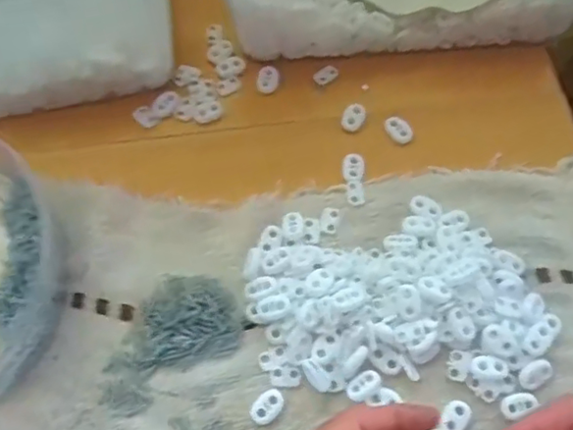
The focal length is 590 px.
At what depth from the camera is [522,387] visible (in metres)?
0.360

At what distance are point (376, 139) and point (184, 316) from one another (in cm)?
19.7

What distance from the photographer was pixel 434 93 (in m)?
0.459

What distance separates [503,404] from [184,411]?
0.195 meters

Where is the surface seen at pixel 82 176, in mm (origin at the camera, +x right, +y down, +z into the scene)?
(-144, -27, 412)

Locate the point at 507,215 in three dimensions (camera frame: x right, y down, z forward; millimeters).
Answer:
(154, 0, 409)

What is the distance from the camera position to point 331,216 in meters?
0.406

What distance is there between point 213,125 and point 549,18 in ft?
0.860

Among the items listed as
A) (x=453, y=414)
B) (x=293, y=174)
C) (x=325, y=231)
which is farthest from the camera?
(x=293, y=174)

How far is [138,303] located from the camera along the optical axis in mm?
385

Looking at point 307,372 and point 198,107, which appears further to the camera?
point 198,107

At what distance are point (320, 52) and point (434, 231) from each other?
164 millimetres

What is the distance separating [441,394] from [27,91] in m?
0.343

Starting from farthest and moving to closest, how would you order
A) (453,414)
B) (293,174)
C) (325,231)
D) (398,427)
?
(293,174)
(325,231)
(453,414)
(398,427)

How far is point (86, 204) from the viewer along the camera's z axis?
0.406 metres

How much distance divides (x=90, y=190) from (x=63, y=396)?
0.138 m

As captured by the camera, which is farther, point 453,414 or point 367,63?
point 367,63

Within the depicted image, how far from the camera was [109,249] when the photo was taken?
1.311ft

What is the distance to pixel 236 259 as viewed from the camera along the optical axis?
0.395 metres

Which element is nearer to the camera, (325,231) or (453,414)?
(453,414)

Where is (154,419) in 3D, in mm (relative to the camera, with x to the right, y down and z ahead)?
(-81, 126, 360)

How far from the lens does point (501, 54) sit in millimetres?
463

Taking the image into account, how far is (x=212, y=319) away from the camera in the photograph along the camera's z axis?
1.234 ft
